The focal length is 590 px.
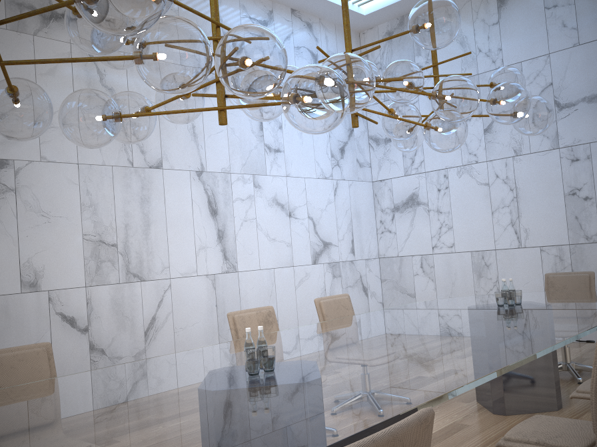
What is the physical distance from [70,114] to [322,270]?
613 centimetres

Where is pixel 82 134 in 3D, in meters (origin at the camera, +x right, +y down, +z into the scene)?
(-0.98, -0.41, 2.72)

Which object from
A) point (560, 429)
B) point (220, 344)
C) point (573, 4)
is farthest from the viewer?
point (573, 4)

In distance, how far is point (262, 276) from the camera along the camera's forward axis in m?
7.70

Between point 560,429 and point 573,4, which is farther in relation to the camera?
point 573,4

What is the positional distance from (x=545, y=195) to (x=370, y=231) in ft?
9.11

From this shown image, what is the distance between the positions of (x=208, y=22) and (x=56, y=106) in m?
2.43

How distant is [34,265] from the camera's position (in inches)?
221

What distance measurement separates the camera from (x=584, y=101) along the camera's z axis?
24.2 ft

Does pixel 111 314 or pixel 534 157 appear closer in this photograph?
pixel 111 314

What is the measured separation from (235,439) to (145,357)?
4.84 meters

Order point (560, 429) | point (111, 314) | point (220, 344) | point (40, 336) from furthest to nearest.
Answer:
point (111, 314), point (40, 336), point (220, 344), point (560, 429)

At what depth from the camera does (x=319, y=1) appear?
8472 mm

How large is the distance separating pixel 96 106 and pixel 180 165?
4258 mm

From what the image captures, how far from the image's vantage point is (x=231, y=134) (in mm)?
7552

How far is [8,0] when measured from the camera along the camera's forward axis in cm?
568

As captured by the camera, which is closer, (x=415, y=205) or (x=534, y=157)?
(x=534, y=157)

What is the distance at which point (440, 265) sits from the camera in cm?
880

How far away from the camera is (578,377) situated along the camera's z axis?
17.8 ft

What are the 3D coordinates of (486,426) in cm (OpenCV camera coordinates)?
(140, 152, 438)

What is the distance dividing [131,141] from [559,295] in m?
4.05

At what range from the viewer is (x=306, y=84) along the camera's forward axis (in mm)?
2296

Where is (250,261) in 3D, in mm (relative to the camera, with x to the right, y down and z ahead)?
(-617, 482, 7569)
